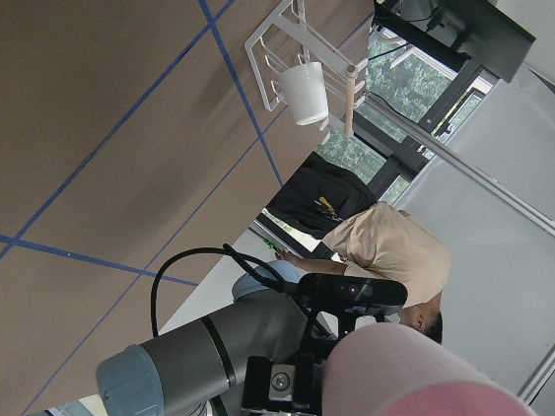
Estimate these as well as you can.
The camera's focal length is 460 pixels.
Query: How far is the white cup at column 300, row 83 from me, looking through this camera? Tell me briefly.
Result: Approximately 71.7 cm.
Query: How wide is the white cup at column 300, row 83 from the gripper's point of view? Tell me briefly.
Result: I'd put it at 6.8 cm.
